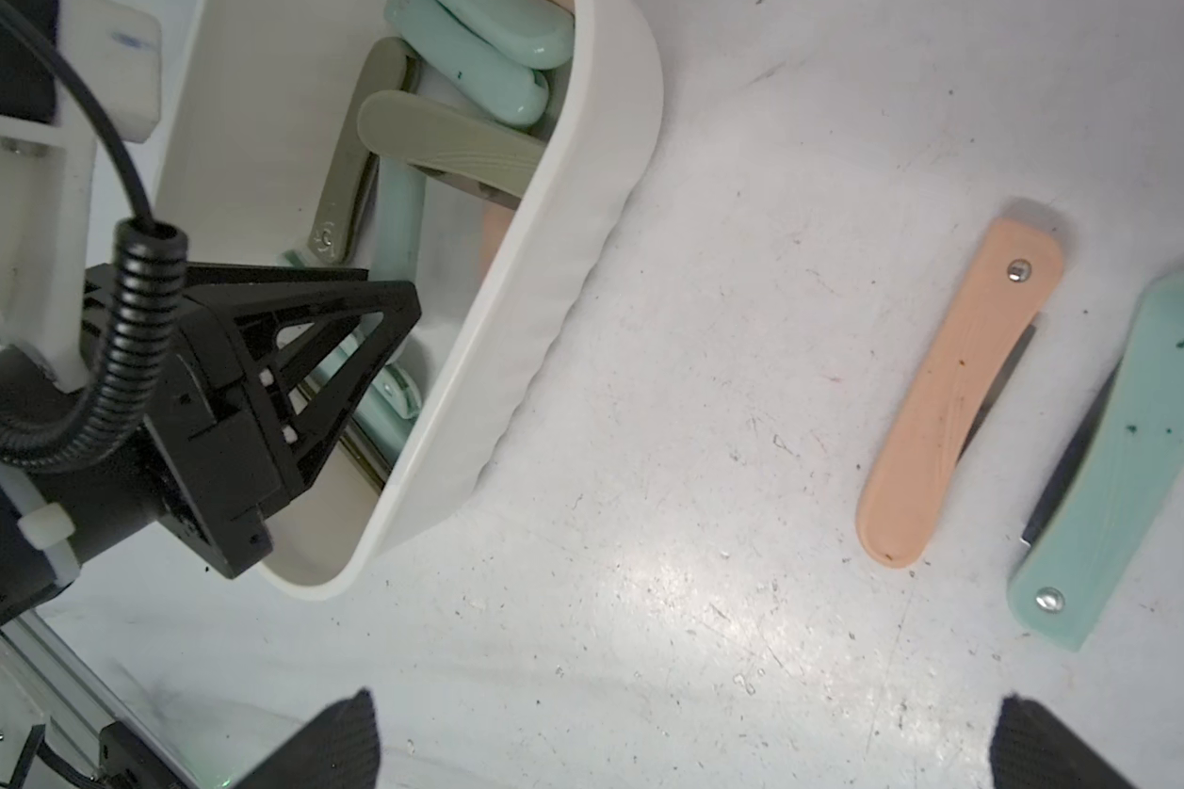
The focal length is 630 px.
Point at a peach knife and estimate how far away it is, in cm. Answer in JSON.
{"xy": [959, 397], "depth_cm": 17.8}
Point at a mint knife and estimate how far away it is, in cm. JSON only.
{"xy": [1125, 456], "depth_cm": 16.2}
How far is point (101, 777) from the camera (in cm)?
44.1
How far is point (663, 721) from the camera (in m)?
0.244
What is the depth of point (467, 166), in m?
0.236
